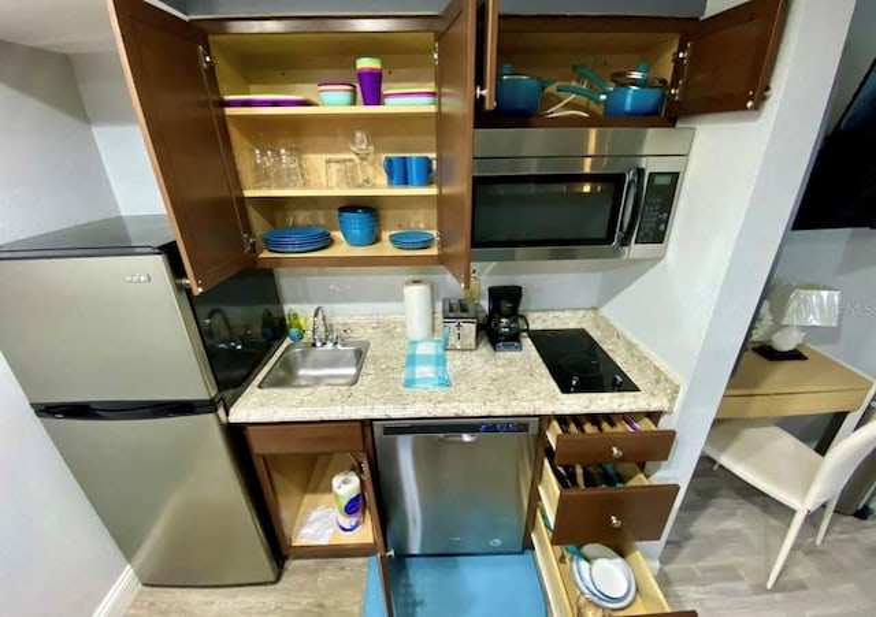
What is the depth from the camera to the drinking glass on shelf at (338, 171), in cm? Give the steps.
Edges: (340, 157), (340, 189)
True size parallel to the image plane ≈ 12.1 cm
Size in pixels = 189 − 157 = 32 px
Focal length ≈ 340 px
Depth = focal length × true size ÷ size in pixels = 340 × 12.1 ÷ 32 = 128.6 cm
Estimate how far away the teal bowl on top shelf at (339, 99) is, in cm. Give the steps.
Edges: (318, 98), (355, 98)
True size parallel to the image plane ≈ 11.8 cm
Size in pixels = 355 − 318 = 37 px
Depth = focal length × true size ÷ size in pixels = 340 × 11.8 ÷ 37 = 108.4 cm
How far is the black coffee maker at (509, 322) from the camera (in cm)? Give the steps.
Edges: (507, 284), (507, 351)
True size parallel to the image plane ≈ 28.5 cm
Size in pixels = 351 − 284 = 67 px
Depth = focal length × true size ÷ size in pixels = 340 × 28.5 ÷ 67 = 144.6 cm
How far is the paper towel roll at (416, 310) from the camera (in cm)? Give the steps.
Edges: (416, 280), (421, 340)
True size parallel to the image plane ≈ 26.4 cm
Size in pixels = √((421 − 416)² + (340 − 280)²) = 60 px
Depth = focal length × true size ÷ size in pixels = 340 × 26.4 ÷ 60 = 149.6 cm
